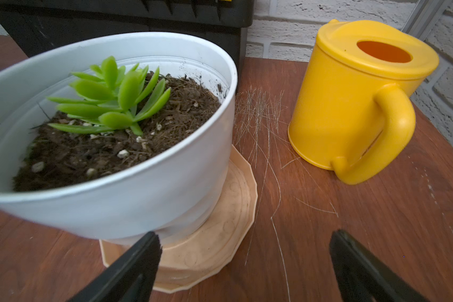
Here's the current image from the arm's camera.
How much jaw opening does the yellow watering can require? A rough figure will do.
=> I'd say 10 centimetres.
